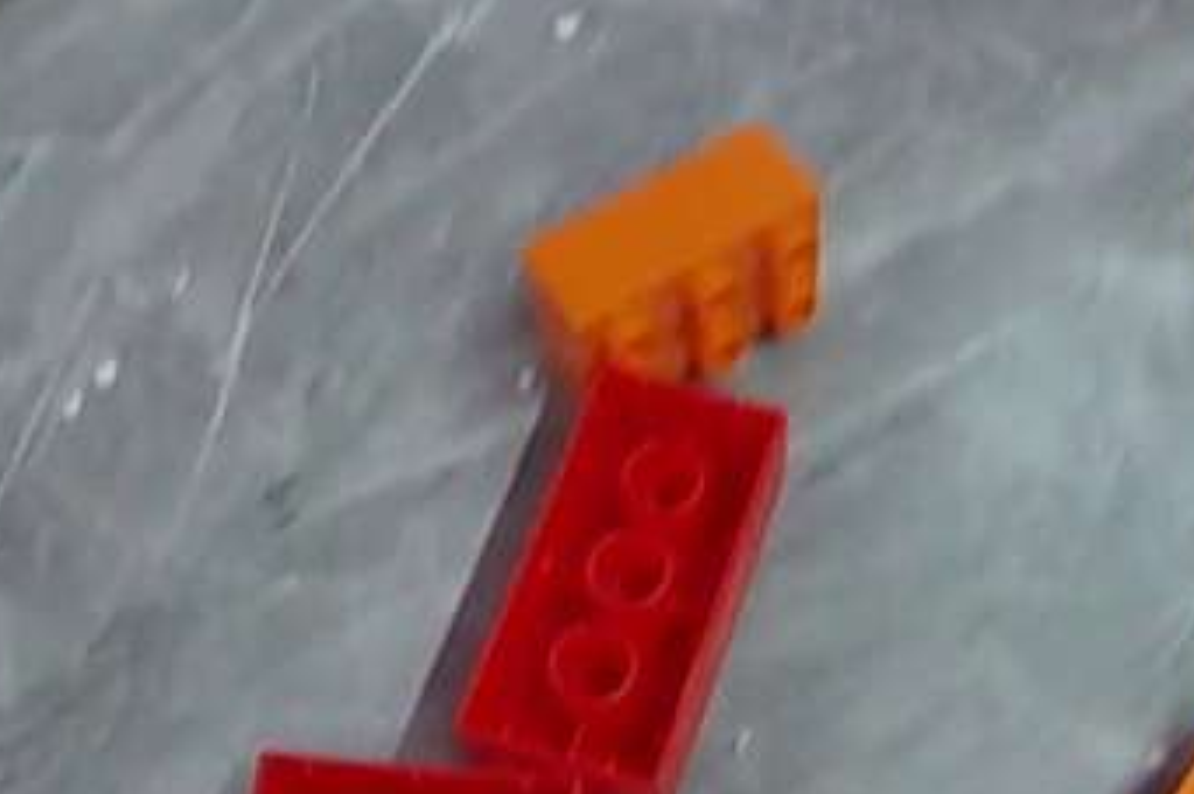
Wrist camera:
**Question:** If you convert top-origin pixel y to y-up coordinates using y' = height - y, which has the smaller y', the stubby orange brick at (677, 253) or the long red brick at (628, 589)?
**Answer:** the long red brick

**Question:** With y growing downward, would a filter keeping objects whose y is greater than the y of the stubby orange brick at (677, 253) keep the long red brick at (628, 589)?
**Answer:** yes

